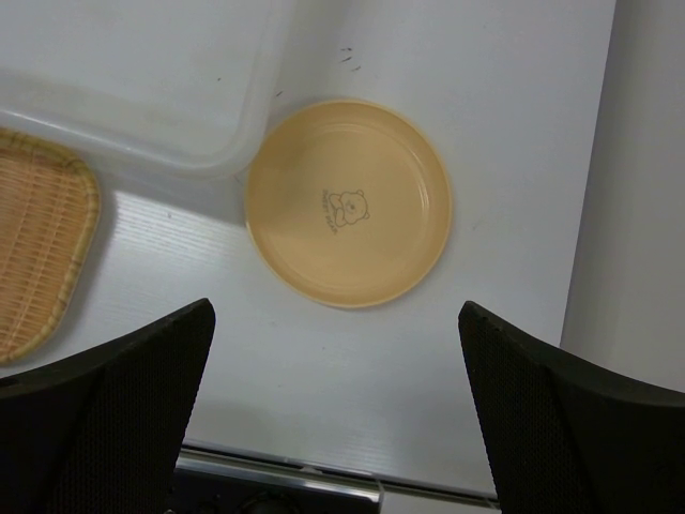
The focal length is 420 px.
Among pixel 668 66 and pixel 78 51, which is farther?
pixel 668 66

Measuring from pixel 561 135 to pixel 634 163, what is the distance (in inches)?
3.11

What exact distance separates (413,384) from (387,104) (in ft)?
0.946

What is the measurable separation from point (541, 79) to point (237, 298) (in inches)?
15.98

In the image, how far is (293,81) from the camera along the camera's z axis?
1.384 feet

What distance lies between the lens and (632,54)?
48.0 centimetres

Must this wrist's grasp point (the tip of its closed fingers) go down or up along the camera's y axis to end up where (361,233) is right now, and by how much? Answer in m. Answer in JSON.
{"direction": "up", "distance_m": 0.039}

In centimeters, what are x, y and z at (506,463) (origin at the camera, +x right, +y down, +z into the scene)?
(3.8, 5.1, 10.3)

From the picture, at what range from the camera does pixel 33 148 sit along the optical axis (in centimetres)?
36.2

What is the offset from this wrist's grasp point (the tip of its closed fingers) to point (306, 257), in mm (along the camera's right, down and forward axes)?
(-38, -16, 259)

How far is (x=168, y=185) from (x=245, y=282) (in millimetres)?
116

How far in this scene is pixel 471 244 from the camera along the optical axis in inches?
17.30

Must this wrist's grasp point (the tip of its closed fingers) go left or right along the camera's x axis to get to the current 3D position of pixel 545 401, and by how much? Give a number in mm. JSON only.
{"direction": "right", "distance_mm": 44}

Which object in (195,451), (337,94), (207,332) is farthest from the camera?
(337,94)

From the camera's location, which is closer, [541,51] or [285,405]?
[285,405]

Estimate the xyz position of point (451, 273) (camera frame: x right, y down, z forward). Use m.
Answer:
(0.102, 0.020, 0.433)

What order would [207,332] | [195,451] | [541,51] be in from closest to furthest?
[207,332] < [195,451] < [541,51]

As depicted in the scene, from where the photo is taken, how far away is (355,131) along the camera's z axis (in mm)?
423

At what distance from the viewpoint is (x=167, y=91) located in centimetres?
39.9

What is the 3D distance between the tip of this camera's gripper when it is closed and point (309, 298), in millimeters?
255

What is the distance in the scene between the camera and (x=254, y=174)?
0.393 meters

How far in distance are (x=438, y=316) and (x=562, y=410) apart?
1.173 feet

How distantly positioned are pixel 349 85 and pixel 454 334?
0.912 ft

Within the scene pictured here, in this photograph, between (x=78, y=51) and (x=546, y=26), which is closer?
(x=78, y=51)

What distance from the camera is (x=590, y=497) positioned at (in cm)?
7.1

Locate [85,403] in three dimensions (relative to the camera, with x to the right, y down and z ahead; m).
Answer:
(-0.049, 0.028, 0.077)

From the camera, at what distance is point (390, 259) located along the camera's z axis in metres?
0.420
